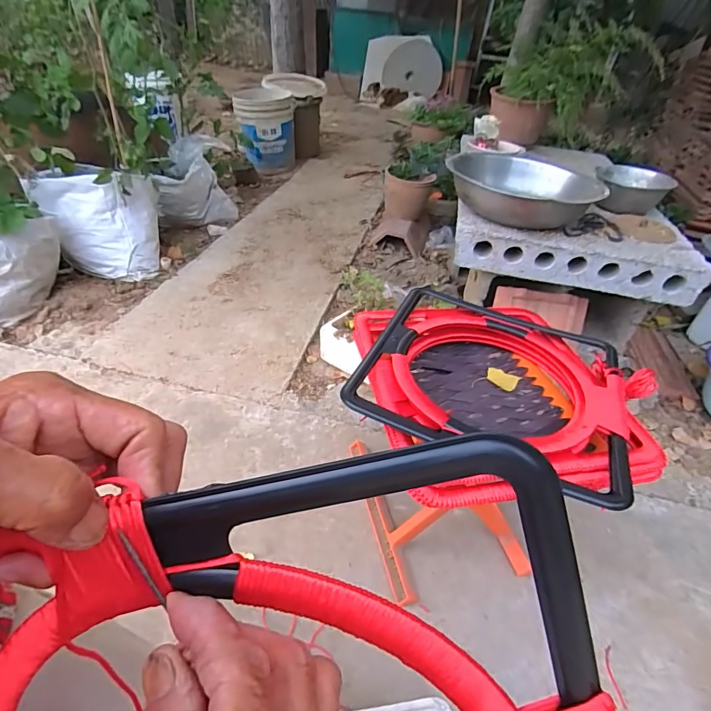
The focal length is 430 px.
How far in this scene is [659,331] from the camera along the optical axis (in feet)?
4.933

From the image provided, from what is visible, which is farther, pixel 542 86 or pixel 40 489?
pixel 542 86

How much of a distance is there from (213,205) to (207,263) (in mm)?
414

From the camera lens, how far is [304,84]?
8.218 feet

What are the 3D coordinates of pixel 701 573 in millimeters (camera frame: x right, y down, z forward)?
(634, 401, 784)

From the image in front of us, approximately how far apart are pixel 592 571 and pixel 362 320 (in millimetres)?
608

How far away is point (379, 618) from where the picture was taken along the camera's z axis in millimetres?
165

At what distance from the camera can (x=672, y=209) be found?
1.921m

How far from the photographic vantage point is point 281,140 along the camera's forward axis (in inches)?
89.75

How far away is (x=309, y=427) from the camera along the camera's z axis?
96.0 centimetres

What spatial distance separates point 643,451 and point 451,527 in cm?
38.0

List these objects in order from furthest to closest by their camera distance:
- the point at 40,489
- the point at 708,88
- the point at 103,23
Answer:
the point at 708,88
the point at 103,23
the point at 40,489

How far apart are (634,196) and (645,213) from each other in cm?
7.0

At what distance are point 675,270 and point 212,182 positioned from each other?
163.6 cm

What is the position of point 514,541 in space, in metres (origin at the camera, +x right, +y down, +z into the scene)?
(0.282, 0.331, 0.762)

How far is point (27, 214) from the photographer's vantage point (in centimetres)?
118.5

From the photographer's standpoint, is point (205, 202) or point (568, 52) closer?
point (568, 52)

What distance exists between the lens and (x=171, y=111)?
2434mm

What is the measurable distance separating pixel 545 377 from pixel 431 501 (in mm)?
311

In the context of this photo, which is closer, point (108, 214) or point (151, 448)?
point (151, 448)

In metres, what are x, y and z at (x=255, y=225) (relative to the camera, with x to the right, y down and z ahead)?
(-0.414, -0.540, 1.776)

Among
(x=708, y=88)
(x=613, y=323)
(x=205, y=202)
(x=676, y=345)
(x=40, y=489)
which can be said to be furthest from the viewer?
(x=708, y=88)

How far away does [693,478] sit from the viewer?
3.253ft
